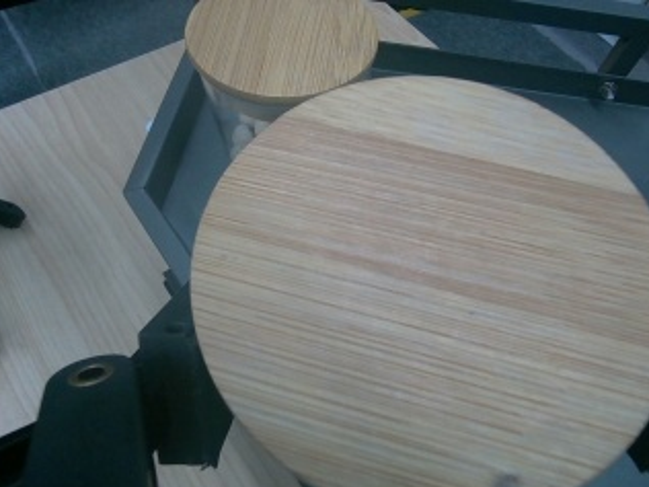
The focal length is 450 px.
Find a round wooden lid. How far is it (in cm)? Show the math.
Position in the image: (276, 50)
Edges: (187, 51), (374, 51)
Size in pixels = 374 − 187 = 187 px
Real size ≈ 6.1 cm
Depth = focal length × real size / size in pixels = 450 × 6.1 / 187 = 14.7 cm
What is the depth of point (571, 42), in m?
1.609
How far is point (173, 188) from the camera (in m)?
0.224
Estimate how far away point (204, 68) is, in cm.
14.1
